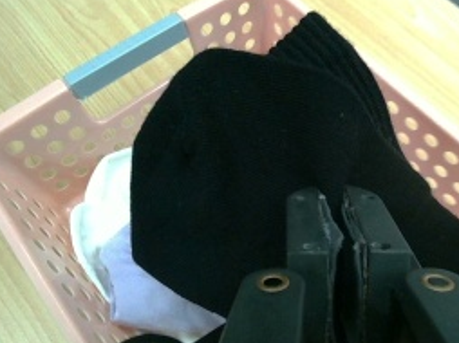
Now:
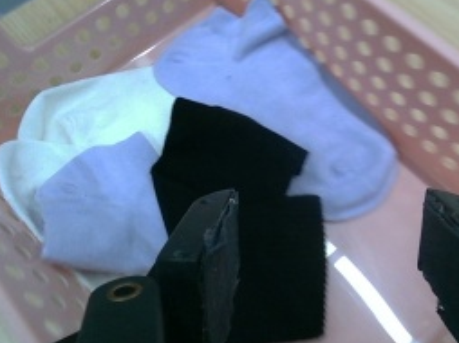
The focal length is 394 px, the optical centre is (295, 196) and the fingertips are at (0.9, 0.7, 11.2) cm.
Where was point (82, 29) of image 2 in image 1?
[147, 103]
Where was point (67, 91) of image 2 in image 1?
[127, 154]
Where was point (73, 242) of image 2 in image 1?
[138, 305]
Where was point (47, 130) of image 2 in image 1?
[108, 190]
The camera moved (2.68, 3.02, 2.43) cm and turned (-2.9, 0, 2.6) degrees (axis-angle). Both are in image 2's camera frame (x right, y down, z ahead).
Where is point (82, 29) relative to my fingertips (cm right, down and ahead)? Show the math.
In image 1: (147, 103)
Lens distortion: small
Corrected for the turn = (147, 103) rotated by (2.9, 0, -2.6) degrees = (141, 89)
Shift in y = 89 - 29 = 60 px
Pixels from centre = 89 - 196 = -107 px
Depth = (focal length · move down - pixels from centre · move ahead) / shift = (394 · 3.02 - (-107) · 2.43) / 60 = (1189.88 - (-260.01)) / 60 = 1449.89 / 60 = 24.2 cm
Right of the camera ≈ -13.2 cm
Down from the camera ≈ -10.4 cm
From the fingertips = (right, down, depth) - fingertips = (-13.2, -10.4, 24.2) - (0.9, 0.7, 11.2) = (-14.1, -11.1, 13.0) cm
Is that point where the fingertips would close? no
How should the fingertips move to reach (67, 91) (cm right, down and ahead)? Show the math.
In image 1: (127, 154)
Lens distortion: small
Corrected for the turn = (127, 154) rotated by (2.9, 0, -2.6) degrees = (124, 141)
Shift in x = 124 - 67 = 57 px
Pixels from centre = 124 - 295 = -171 px
Depth = (focal length · move right - pixels from centre · move ahead) / shift = (394 · 2.68 - (-171) · 2.43) / 57 = (1055.92 - (-415.53)) / 57 = 1471.45 / 57 = 25.8 cm
Right of the camera ≈ -15.1 cm
Down from the camera ≈ -6.9 cm
From the fingertips = (right, down, depth) - fingertips = (-15.1, -6.9, 25.8) - (0.9, 0.7, 11.2) = (-16.0, -7.6, 14.6) cm
Is that point where the fingertips would close? no
